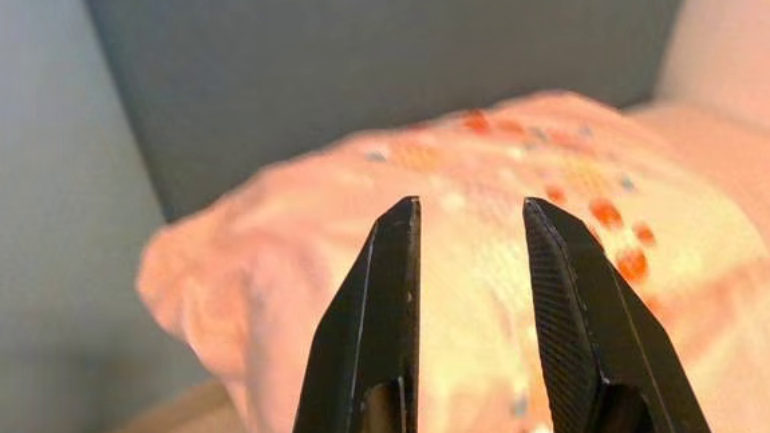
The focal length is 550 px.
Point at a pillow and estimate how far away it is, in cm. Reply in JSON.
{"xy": [239, 278], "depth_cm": 51.8}
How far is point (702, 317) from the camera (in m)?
0.595
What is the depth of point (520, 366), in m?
0.455
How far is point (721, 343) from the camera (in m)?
0.567
